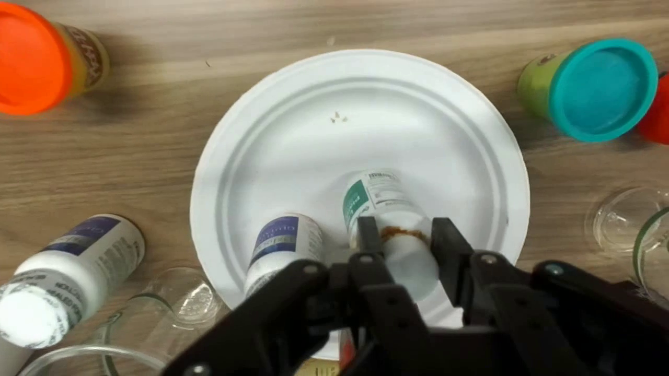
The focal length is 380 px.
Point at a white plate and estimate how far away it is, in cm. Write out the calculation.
Position in the image: (366, 141)
Edges: (191, 194), (515, 142)
Apparent span = sqrt((515 - 191)**2 + (194 - 142)**2) = 328 px
True span ~ 20.2 cm
Depth = focal length * true span / apparent span = 380 * 20.2 / 328 = 23.4 cm
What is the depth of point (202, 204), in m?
0.240
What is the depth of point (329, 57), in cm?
21.6
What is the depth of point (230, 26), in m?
0.227
